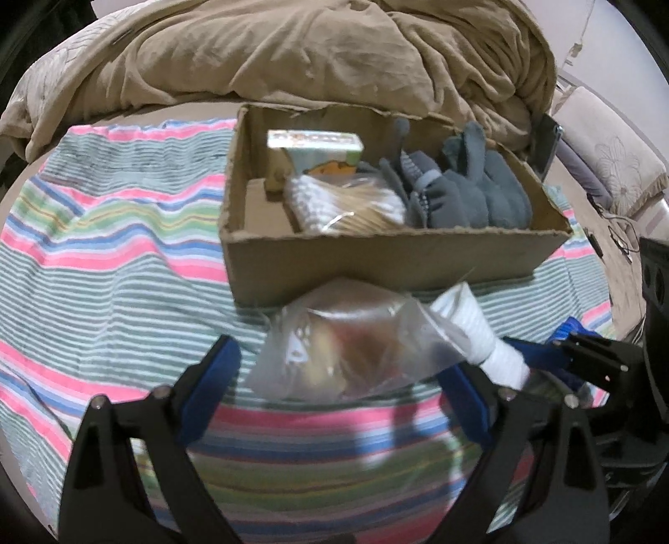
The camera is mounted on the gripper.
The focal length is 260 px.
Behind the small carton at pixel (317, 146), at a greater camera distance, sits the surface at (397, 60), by 6 in.
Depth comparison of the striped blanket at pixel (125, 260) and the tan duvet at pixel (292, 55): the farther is the tan duvet.
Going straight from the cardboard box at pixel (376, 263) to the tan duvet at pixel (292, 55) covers 14 in.
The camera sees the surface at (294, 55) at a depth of 11 in.
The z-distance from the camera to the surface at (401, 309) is 4 in.
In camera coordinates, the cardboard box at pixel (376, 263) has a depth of 5 in.
